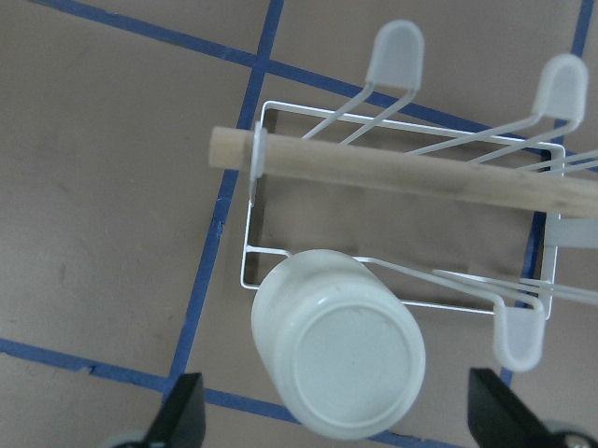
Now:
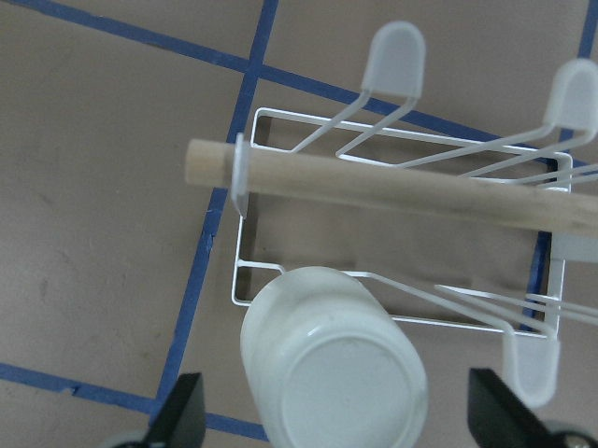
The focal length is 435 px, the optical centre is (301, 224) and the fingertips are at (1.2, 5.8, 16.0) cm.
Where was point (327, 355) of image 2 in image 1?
[335, 321]
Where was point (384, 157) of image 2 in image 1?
[385, 147]
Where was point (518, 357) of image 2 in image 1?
[507, 326]
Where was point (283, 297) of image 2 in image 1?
[292, 274]
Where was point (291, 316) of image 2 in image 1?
[300, 290]
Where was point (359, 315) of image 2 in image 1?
[363, 287]
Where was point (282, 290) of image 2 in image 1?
[291, 269]
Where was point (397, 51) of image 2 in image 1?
[398, 47]
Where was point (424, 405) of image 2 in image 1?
[422, 368]
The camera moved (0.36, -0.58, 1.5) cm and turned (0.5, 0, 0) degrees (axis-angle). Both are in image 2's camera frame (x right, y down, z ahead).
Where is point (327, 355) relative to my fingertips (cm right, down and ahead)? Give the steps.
In image 1: (335, 321)
Lens distortion: small
Without the rotation = (335, 321) rotated by (-0.5, 0, 0) degrees = (335, 325)
Parallax in y = 325 - 355 = -30 px
Pixels from centre = 325 - 224 = 101 px
Depth = (focal length * move down - pixels from centre * move ahead) / parallax = (435 * (-0.58) - 101 * 1.5) / (-30) = (-252.3 - 151.5) / (-30) = -403.8 / (-30) = 13.5 cm
Right of the camera = (x - centre x) * depth / focal length = (327 - 301) * 13.5 / 435 = 0.8 cm
Down from the camera = (y - centre y) * depth / focal length = (355 - 224) * 13.5 / 435 = 4.1 cm
From the fingertips = (right, down, depth) - fingertips = (0.8, 4.1, 13.5) - (1.2, 5.8, 16.0) = (-0.4, -1.7, -2.5) cm
Is that point where the fingertips would close? no
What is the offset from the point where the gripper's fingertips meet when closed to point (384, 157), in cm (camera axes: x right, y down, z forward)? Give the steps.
In image 1: (385, 147)
Lens distortion: small
Without the rotation = (385, 147) rotated by (-0.5, 0, 0) degrees = (385, 151)
Parallax in y = 151 - 157 = -6 px, too small to triangulate
Depth by eye: about 30.2 cm
Right of the camera = (x - centre x) * depth / focal length = (384 - 301) * 30.2 / 435 = 5.8 cm
Down from the camera = (y - centre y) * depth / focal length = (157 - 224) * 30.2 / 435 = -4.7 cm
From the fingertips = (right, down, depth) - fingertips = (5.8, -4.7, 30.2) - (1.2, 5.8, 16.0) = (4.6, -10.5, 14.2) cm
Is that point where the fingertips would close? no
